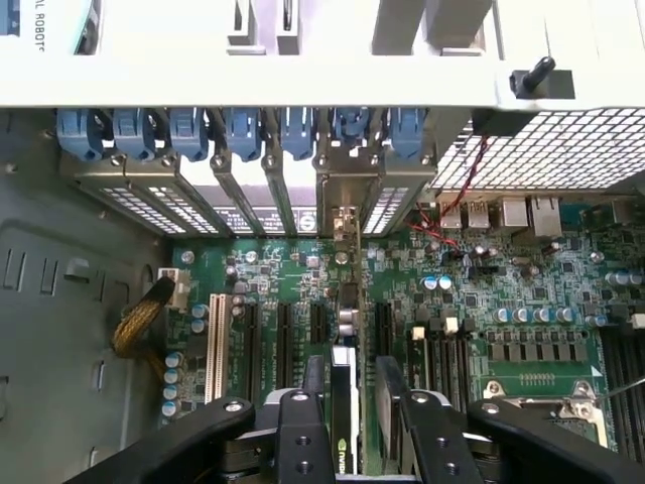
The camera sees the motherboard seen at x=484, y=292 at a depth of 0.255 metres.
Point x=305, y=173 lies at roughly 0.168 metres from the camera.
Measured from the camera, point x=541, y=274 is 0.258 metres away.
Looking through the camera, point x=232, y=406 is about 0.100 metres away.
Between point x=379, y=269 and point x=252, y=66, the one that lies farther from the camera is point x=379, y=269.
